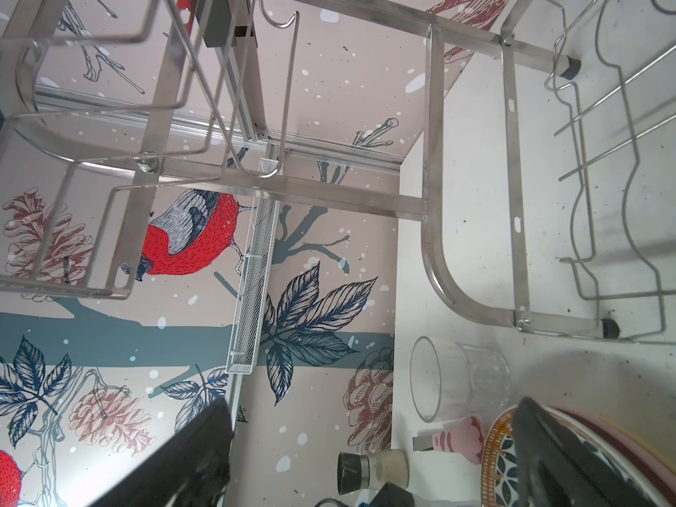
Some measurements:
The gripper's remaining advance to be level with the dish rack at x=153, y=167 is 10.4 centimeters.
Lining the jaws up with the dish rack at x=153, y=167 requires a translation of 12.4 centimeters to the left and 5.3 centimeters up.
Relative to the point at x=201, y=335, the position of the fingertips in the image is lower.
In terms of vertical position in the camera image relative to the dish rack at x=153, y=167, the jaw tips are further down.
